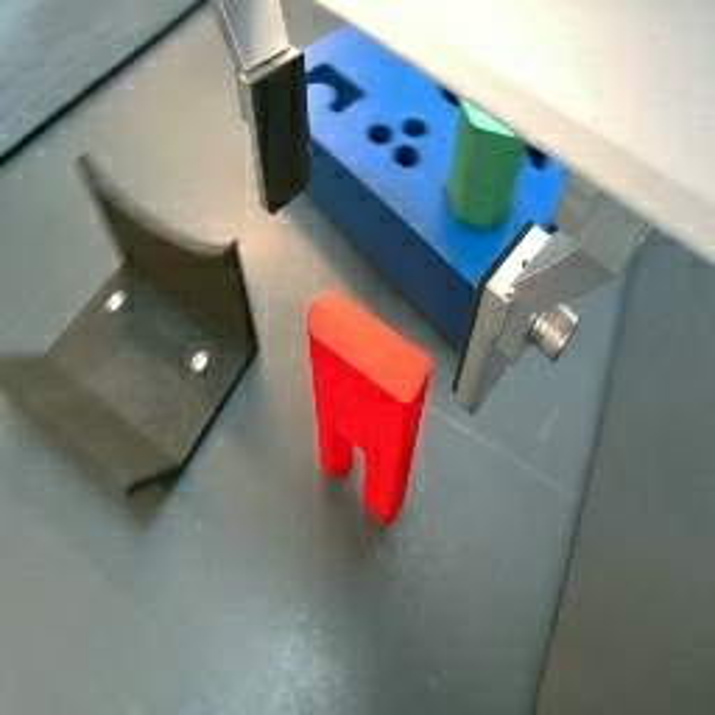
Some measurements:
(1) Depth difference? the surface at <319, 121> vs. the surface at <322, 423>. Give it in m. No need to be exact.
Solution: approximately 0.10 m
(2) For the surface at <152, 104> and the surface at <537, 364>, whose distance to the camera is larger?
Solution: the surface at <152, 104>
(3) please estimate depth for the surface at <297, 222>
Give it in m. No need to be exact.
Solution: approximately 0.35 m
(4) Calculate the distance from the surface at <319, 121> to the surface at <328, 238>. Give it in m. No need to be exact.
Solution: approximately 0.06 m
